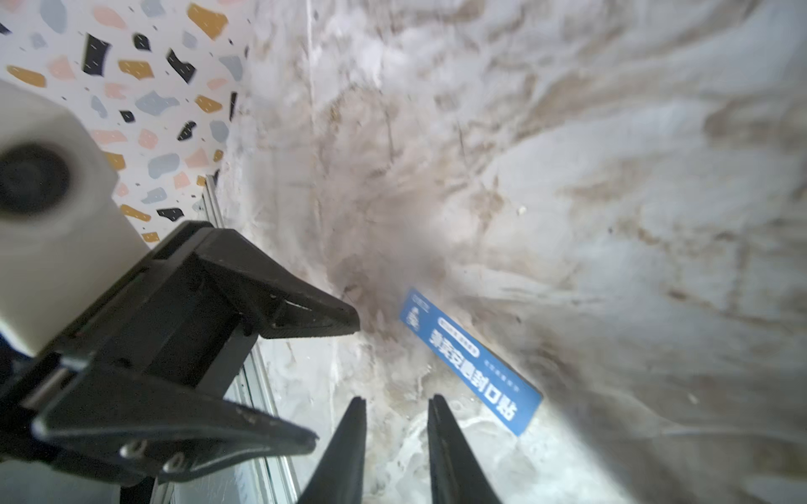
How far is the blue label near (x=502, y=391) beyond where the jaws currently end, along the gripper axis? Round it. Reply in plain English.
The along-axis distance from the fingertips to the blue label near (x=502, y=391) works out to 2 cm.
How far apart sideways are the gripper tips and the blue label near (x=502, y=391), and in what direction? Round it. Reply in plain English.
To line the gripper up with the blue label near (x=502, y=391), it needs to move 4 cm to the right.
